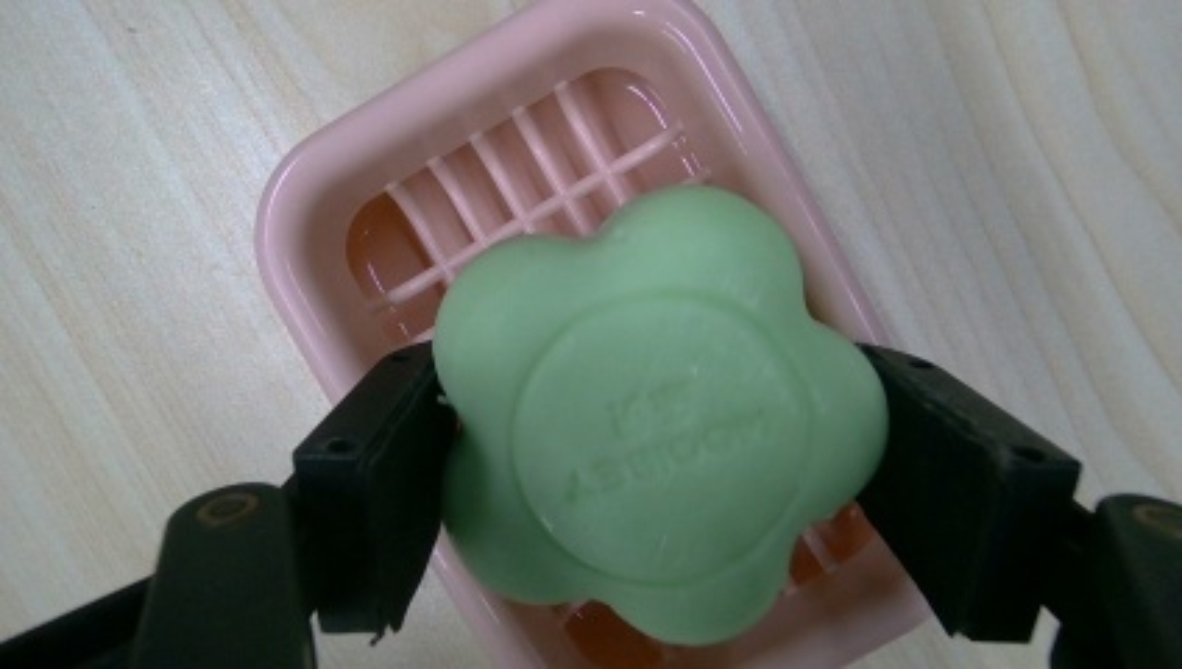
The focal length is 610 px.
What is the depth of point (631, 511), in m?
0.067
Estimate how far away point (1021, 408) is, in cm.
13.3
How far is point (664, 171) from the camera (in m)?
0.108
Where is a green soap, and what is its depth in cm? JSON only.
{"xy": [670, 408], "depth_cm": 6.6}
